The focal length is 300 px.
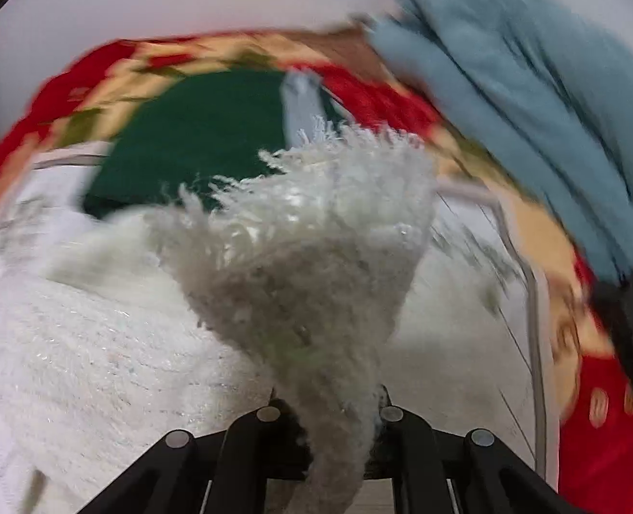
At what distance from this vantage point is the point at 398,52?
561mm

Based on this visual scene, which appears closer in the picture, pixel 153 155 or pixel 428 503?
pixel 428 503

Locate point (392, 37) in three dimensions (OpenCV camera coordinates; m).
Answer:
(0.180, -0.543, 0.561)

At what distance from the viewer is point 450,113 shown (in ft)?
1.690

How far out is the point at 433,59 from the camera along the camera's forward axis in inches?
20.15

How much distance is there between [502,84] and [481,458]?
2.008 feet

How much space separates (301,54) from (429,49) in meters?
0.307

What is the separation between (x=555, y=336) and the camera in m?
0.249

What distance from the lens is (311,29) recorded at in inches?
26.38

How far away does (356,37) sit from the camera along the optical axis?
640mm

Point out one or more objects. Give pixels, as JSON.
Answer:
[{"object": "shaggy white knit garment", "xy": [83, 338]}, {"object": "red patterned blanket", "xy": [604, 439]}]

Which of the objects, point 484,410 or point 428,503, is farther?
point 484,410

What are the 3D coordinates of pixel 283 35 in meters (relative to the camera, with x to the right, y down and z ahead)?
(-0.101, -0.668, 0.701)

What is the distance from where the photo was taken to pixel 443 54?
1.625ft

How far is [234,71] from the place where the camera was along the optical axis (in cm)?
38.8

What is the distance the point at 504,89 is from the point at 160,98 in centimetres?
58.8

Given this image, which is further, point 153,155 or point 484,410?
point 153,155

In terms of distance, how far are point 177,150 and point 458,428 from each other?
0.376 m
